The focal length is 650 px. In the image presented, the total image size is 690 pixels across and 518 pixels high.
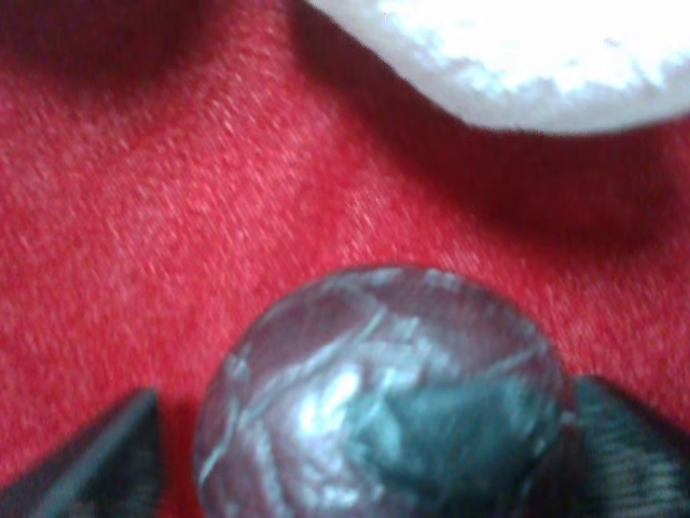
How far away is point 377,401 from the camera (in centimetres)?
8.8

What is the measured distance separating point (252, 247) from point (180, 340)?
0.96 inches

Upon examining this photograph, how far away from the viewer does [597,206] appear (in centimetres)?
12.7

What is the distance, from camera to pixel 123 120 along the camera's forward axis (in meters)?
0.13

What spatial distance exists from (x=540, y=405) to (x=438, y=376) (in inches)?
0.60

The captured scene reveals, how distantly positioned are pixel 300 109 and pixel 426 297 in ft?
0.17

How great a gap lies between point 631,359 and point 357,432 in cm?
7.0

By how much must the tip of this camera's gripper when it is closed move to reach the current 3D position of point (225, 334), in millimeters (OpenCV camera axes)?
(-29, -16, 14)

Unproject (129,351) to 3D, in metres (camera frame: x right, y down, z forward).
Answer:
(-0.044, 0.018, 0.134)

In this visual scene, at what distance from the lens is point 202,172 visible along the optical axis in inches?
5.12

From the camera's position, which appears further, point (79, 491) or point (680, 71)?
point (79, 491)

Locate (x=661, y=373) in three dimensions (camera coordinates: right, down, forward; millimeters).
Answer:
(63, 22, 129)

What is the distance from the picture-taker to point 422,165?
0.418 feet

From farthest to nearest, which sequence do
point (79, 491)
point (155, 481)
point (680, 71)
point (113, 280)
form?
point (113, 280)
point (155, 481)
point (79, 491)
point (680, 71)

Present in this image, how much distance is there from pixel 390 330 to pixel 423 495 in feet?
0.07

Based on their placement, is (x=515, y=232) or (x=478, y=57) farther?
(x=515, y=232)

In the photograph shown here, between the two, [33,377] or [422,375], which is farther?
[33,377]

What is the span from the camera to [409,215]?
0.13 metres

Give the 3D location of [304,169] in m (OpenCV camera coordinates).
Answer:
(-0.008, -0.018, 0.129)

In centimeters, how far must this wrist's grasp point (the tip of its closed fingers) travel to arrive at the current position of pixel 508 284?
4.0

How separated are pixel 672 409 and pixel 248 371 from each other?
0.285ft

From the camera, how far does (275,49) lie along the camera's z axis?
0.415ft

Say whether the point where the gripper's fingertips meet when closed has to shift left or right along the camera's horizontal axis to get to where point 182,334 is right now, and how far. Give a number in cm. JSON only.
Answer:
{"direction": "left", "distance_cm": 3.7}

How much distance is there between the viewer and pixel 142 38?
128mm

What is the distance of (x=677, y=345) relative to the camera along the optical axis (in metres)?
0.13

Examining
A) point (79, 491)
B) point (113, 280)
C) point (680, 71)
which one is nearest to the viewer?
point (680, 71)
